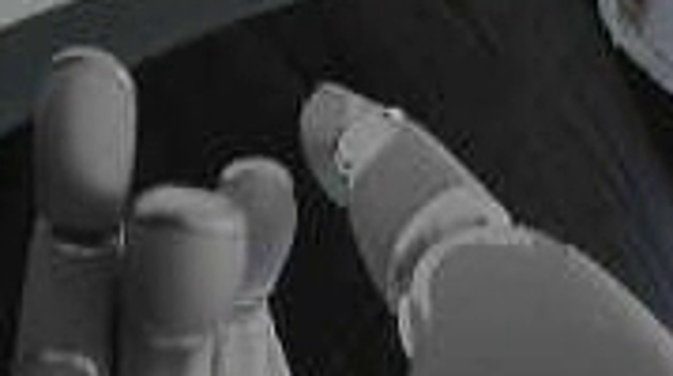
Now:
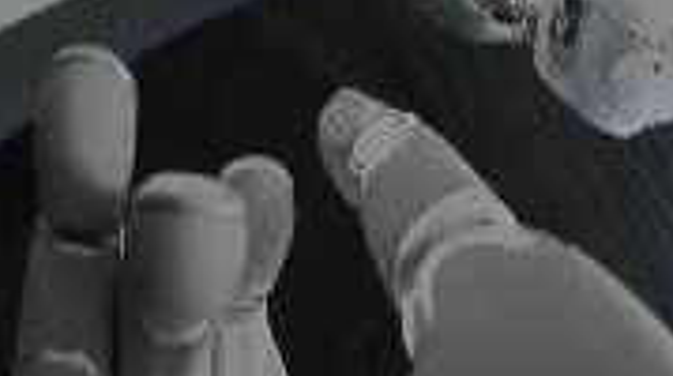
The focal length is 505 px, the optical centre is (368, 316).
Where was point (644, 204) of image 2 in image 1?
[620, 245]
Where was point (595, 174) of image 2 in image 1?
[571, 215]
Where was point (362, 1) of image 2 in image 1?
[339, 37]
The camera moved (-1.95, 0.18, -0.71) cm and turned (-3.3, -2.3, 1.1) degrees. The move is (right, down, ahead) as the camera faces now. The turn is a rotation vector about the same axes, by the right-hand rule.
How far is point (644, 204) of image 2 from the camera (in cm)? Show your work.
In image 1: (620, 245)
Lens distortion: too large to triangulate
Depth ~ 160.5 cm
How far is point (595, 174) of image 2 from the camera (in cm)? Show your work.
In image 1: (571, 215)
Lens distortion: too large to triangulate
Depth ~ 142.1 cm
